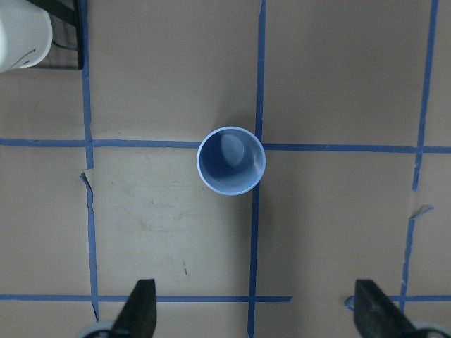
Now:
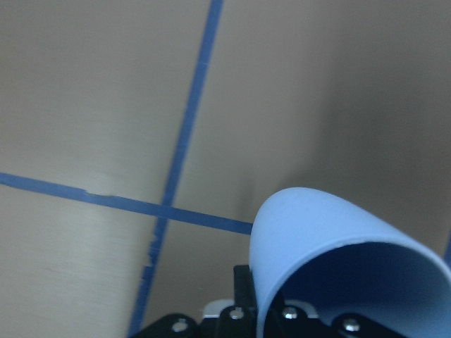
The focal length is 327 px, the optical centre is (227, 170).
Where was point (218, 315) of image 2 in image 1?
on the gripper
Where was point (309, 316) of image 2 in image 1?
on the gripper
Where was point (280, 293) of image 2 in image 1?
on the gripper
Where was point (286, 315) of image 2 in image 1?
on the gripper
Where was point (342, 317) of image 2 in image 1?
on the gripper
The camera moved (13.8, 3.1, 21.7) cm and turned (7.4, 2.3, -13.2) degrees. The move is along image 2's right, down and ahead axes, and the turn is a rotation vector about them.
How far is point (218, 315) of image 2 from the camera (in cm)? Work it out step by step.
In image 1: it moves with the camera, so can't triangulate
Depth ~ 11.9 cm
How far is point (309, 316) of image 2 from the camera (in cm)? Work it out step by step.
In image 1: it moves with the camera, so can't triangulate
Depth ~ 11.6 cm
